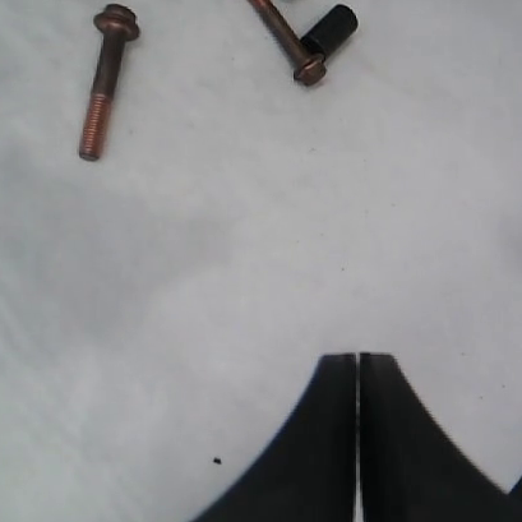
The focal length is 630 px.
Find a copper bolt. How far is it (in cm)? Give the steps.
Pixel: (118, 27)
Edges: (102, 149), (119, 5)
Span in pixels = sqrt((119 - 102)**2 + (149 - 5)**2) = 145 px
Real span ~ 6.9 cm
Depth = focal length * real span / span in pixels = 630 * 6.9 / 145 = 30.0 cm
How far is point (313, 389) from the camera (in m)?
0.099
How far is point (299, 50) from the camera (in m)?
0.344
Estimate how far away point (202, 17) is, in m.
0.336
